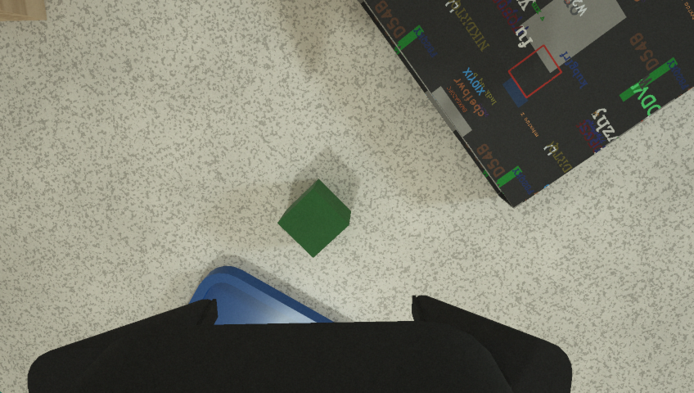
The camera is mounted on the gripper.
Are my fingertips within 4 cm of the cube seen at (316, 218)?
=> No.
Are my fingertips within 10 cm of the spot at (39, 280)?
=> No.
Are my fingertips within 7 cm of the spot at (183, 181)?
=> No.
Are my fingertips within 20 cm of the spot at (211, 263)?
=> Yes.
